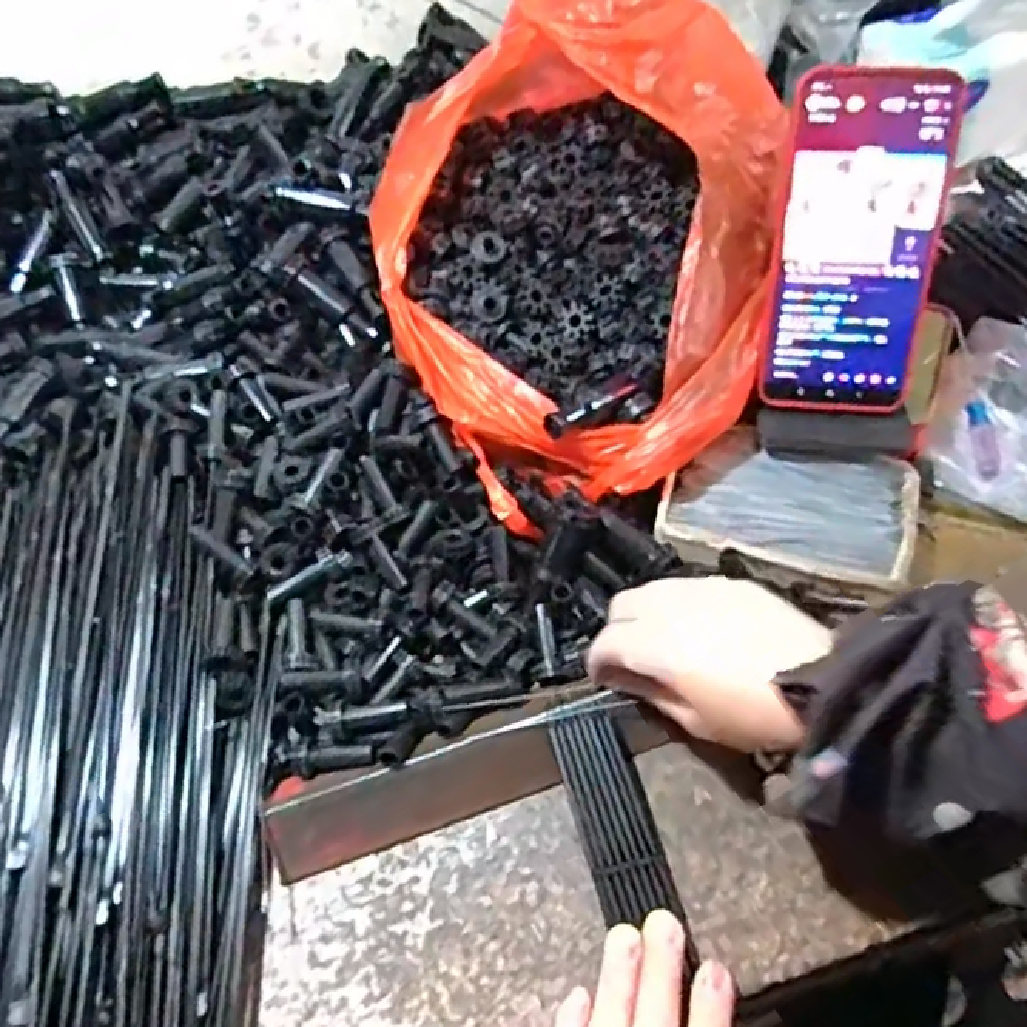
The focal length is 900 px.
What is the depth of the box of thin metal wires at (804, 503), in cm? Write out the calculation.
Edge pixels: (664, 485), (917, 540)
Physical size across the line of sight ≈ 13.7 cm
Size in pixels = √((917 - 664)² + (540 - 485)²) = 259 px
Depth = focal length × physical size / size in pixels = 900 × 13.7 / 259 = 47.6 cm
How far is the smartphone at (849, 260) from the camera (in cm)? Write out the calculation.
Edge pixels: (884, 67), (837, 412)
Physical size across the line of sight ≈ 17.4 cm
Size in pixels = √((884 - 837)² + (412 - 67)²) = 348 px
Depth = focal length × physical size / size in pixels = 900 × 17.4 / 348 = 45.0 cm
